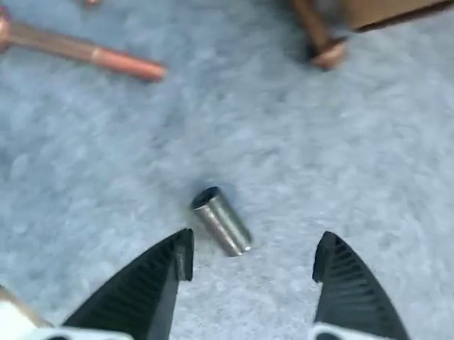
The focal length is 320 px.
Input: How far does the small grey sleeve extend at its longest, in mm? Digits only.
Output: 40
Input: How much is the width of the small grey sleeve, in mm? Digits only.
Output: 18
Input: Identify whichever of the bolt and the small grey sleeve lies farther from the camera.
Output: small grey sleeve
